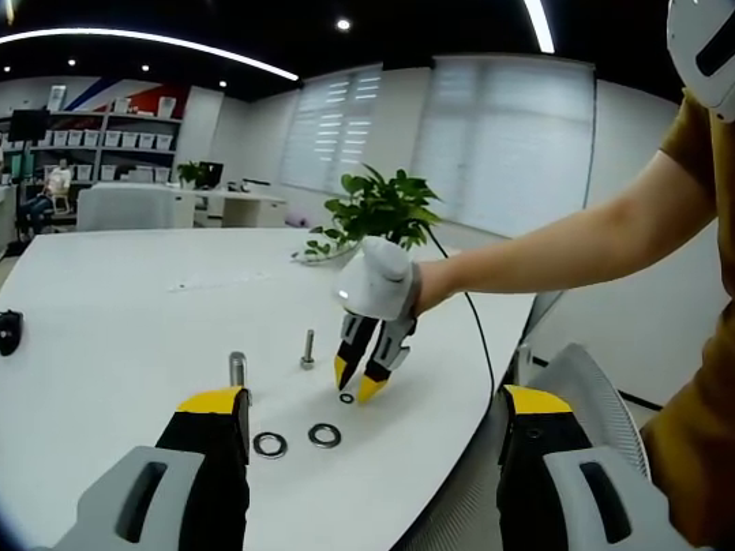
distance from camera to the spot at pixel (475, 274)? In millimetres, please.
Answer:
About 295 mm
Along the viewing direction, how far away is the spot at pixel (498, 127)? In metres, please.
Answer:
About 2.145 m
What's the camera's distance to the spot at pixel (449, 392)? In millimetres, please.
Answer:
About 398 mm
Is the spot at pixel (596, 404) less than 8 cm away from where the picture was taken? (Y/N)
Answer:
N
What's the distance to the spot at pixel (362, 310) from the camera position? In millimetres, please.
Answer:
About 264 mm
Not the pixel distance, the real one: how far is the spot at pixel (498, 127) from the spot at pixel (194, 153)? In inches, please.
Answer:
About 194.2 in
